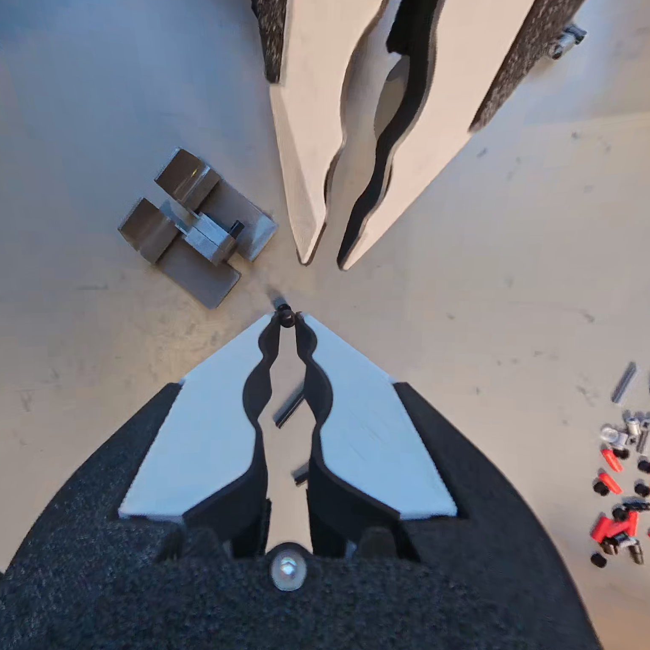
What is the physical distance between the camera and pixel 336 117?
11.0 centimetres

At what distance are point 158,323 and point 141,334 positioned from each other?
11 millimetres

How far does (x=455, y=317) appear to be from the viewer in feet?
0.658

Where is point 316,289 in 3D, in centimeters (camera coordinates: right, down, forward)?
(-0.6, -1.8, 18.7)

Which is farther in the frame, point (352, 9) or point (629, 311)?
point (629, 311)

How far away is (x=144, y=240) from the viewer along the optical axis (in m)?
0.160

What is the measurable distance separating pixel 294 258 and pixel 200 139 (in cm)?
7.4

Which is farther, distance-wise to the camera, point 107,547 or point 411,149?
point 411,149

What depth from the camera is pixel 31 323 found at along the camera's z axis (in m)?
0.163

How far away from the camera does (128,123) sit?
166mm

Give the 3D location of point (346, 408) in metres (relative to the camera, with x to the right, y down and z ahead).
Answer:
(0.005, 0.022, 0.086)

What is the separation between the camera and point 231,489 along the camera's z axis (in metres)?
0.063

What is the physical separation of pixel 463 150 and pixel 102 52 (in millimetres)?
184

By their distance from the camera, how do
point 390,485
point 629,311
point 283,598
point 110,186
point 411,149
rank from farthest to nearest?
point 629,311, point 110,186, point 411,149, point 390,485, point 283,598

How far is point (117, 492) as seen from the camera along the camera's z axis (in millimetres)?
61

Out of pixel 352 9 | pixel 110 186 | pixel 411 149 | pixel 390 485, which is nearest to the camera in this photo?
pixel 390 485

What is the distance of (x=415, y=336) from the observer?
19.8 centimetres

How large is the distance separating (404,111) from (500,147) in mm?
103

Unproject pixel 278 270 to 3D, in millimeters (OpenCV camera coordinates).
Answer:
(-26, -28, 183)

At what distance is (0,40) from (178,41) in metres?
0.081

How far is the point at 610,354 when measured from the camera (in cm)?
21.7

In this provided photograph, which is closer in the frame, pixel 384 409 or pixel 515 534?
pixel 515 534

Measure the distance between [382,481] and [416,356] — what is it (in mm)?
137
